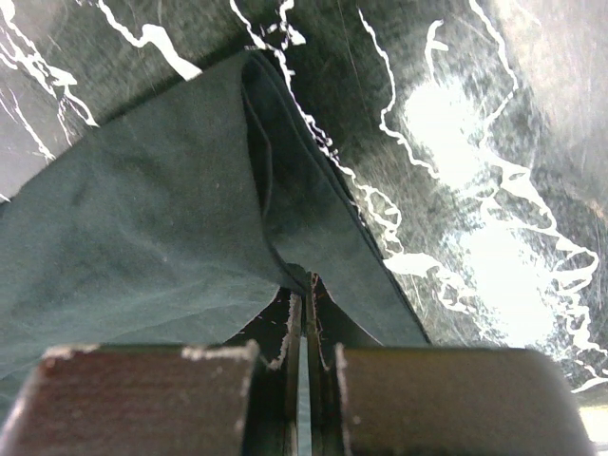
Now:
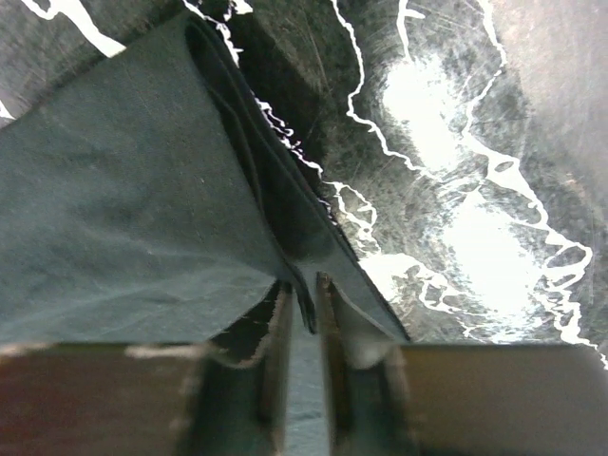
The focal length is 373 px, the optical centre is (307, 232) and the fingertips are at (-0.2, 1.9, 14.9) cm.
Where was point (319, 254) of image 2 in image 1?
[348, 251]
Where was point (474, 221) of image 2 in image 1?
[489, 226]
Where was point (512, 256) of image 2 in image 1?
[524, 260]
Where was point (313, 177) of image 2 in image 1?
[346, 181]
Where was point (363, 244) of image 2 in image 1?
[388, 244]
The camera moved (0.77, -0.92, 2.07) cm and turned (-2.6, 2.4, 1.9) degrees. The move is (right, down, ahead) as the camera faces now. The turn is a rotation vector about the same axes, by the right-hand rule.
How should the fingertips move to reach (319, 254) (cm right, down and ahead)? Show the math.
Same point in image 1: (348, 251)
Lens distortion: small
Corrected for the turn = (348, 251) rotated by (2.6, -2.4, -1.9) degrees = (333, 233)
Shift in y = 233 - 254 = -21 px
Pixels from centre = 233 - 232 = 1 px
Depth = (focal length · move down - pixels from centre · move ahead) / shift = (373 · (-0.92) - 1 · 2.07) / (-21) = (-343.16 - 2.07) / (-21) = -345.23 / (-21) = 16.4 cm
Right of the camera = (x - centre x) · depth / focal length = (319 - 307) · 16.4 / 373 = 0.5 cm
Down from the camera = (y - centre y) · depth / focal length = (254 - 232) · 16.4 / 373 = 1.0 cm
From the fingertips = (right, down, depth) - fingertips = (0.5, 1.0, 16.4) - (-0.2, 1.9, 14.9) = (0.7, -0.9, 1.5) cm
Between the fingers? no
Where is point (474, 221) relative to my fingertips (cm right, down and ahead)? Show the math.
Same point in image 1: (489, 226)
Lens distortion: small, but the parallax is too slight for a reliable depth
Depth ≈ 15.4 cm
Right of the camera = (x - centre x) · depth / focal length = (474 - 307) · 15.4 / 373 = 6.9 cm
Down from the camera = (y - centre y) · depth / focal length = (221 - 232) · 15.4 / 373 = -0.5 cm
From the fingertips = (right, down, depth) - fingertips = (6.9, -0.5, 15.4) - (-0.2, 1.9, 14.9) = (7.1, -2.4, 0.5) cm
Between the fingers? no
